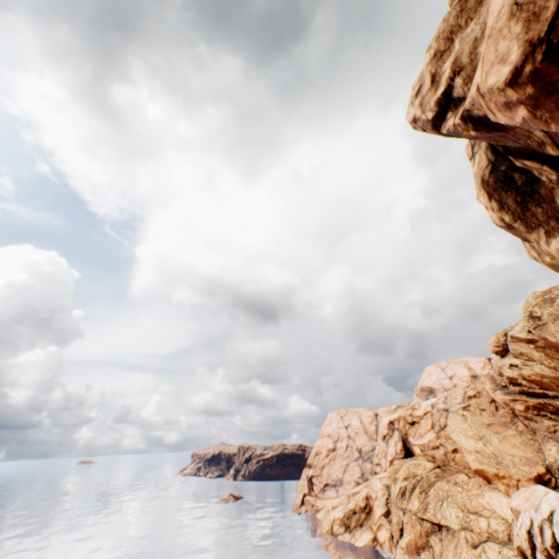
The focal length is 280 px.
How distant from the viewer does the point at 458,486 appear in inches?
1772

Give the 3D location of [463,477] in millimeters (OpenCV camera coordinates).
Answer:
(30321, 32626, 46094)

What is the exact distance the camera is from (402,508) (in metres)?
48.0

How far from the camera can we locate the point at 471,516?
40.3m

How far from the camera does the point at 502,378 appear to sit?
38.6 m

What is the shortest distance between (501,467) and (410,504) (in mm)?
15909

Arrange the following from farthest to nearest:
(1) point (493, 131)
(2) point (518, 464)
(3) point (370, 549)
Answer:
(3) point (370, 549), (2) point (518, 464), (1) point (493, 131)

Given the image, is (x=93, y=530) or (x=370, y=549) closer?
(x=370, y=549)

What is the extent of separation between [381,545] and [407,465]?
17272mm

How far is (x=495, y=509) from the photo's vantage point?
3984cm

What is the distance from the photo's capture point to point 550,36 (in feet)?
10.7

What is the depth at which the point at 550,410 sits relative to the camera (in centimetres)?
3288

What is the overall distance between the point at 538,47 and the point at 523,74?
0.28 m

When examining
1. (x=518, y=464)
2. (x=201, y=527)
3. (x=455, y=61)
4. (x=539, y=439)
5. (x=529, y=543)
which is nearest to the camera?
(x=455, y=61)

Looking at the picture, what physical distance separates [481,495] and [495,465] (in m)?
5.52

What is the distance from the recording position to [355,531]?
6034cm

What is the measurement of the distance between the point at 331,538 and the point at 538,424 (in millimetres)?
51087

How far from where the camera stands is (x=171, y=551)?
188ft

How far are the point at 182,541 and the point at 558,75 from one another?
88602 millimetres

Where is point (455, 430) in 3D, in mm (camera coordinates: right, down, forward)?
(31307, 26802, 49719)

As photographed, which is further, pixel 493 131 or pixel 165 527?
pixel 165 527

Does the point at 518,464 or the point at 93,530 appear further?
the point at 93,530

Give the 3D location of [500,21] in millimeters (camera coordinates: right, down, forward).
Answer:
(3071, -3580, 3877)
